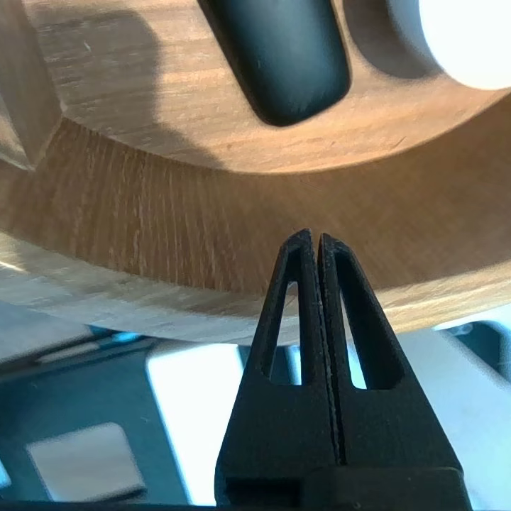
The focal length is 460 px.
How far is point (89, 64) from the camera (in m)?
0.187
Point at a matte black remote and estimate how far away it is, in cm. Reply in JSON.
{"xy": [278, 34], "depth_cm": 17.9}
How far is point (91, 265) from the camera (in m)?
0.122
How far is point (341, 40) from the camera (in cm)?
19.5
